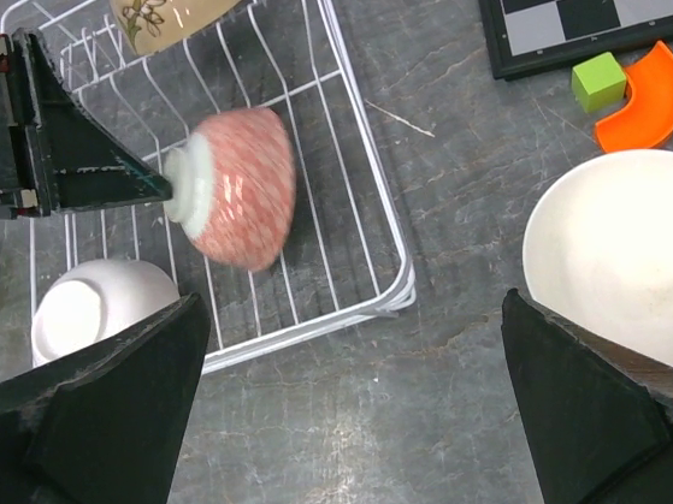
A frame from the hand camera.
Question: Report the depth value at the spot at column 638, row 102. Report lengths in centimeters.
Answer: 32.0

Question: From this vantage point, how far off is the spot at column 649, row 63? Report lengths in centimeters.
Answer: 32.3

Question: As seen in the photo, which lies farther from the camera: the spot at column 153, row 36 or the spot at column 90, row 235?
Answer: spot at column 90, row 235

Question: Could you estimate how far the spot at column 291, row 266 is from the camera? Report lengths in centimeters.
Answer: 39.4

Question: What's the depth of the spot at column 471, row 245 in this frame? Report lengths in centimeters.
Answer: 34.9

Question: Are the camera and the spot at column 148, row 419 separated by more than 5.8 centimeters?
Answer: yep

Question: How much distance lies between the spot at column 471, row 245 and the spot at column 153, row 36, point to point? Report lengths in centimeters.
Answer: 28.0

